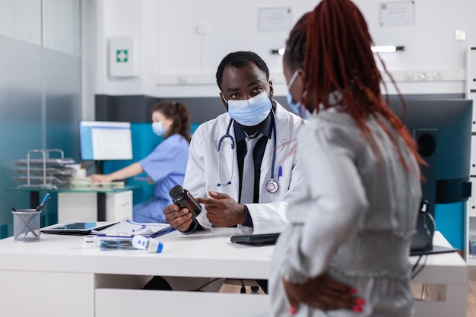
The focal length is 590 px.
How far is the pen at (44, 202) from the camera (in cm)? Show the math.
Edge pixels: (49, 193), (37, 211)
Actual span parallel to the image plane ~ 6.6 cm
Apparent span = sqrt((49 - 37)**2 + (211 - 193)**2) = 22 px
Distance = focal length * actual span / apparent span = 590 * 6.6 / 22 = 177.0 cm
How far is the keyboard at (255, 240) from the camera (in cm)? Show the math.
Edge pixels: (230, 241), (278, 238)
Actual span parallel to the image plane ~ 13.0 cm
Apparent span = sqrt((278 - 230)**2 + (241 - 238)**2) = 48 px
Distance = focal length * actual span / apparent span = 590 * 13.0 / 48 = 159.8 cm
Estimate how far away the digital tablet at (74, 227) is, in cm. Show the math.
Edge pixels: (40, 231), (118, 222)
Actual span parallel to the image plane ~ 25.4 cm
Apparent span = sqrt((118 - 40)**2 + (231 - 222)**2) = 79 px
Distance = focal length * actual span / apparent span = 590 * 25.4 / 79 = 189.7 cm
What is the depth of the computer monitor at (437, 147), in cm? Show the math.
Edge pixels: (433, 100), (433, 214)
Actual span parallel to the image plane ~ 32.2 cm
Apparent span = 214 - 100 = 114 px
Distance = focal length * actual span / apparent span = 590 * 32.2 / 114 = 166.6 cm
